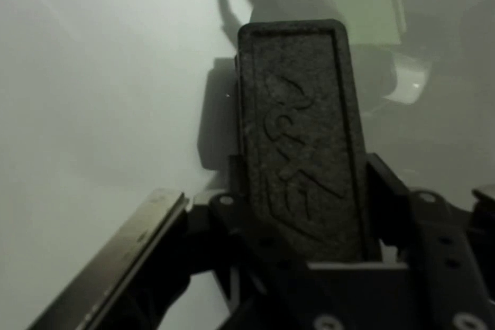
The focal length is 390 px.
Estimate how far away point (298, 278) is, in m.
0.08
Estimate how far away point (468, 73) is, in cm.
20.9
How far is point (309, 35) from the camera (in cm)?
17.0
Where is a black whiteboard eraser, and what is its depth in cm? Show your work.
Position in the image: (298, 134)
Endpoints: (240, 152), (362, 134)
Span in pixels = √((362 − 240)² + (152 − 134)²) = 123 px
Physical span ≈ 4.9 cm
Depth = focal length × physical span ÷ span in pixels = 390 × 4.9 ÷ 123 = 15.5 cm
